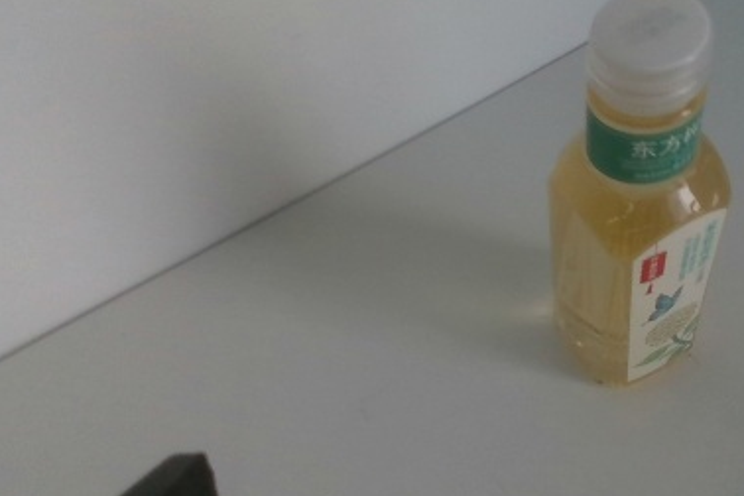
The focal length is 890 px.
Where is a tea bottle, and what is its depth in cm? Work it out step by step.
Pixel: (642, 193)
Edges: (550, 186), (729, 186)
Span in pixels = 729 - 550 = 179 px
Actual span: about 6.9 cm
Distance from the camera = focal length * actual span / span in pixels = 890 * 6.9 / 179 = 34.3 cm
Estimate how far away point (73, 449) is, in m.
0.458
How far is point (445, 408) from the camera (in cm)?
44.8
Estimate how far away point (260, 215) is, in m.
0.527
